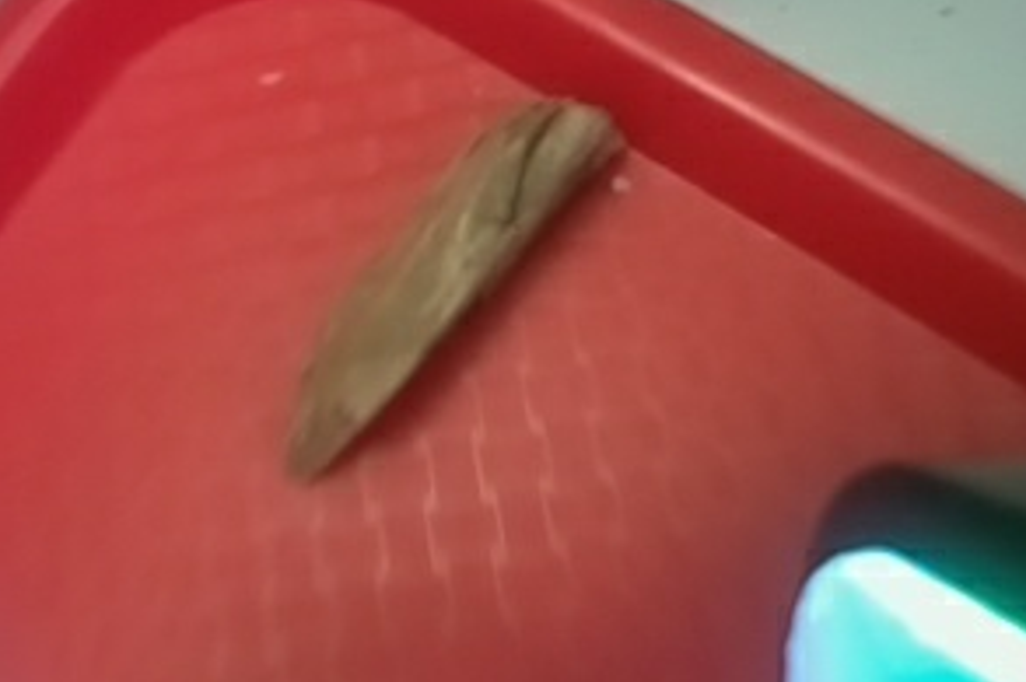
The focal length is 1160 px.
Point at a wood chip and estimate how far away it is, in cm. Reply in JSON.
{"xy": [537, 152], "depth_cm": 15.7}
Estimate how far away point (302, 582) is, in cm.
15.8
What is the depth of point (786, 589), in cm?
14.8
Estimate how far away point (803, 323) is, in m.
0.157
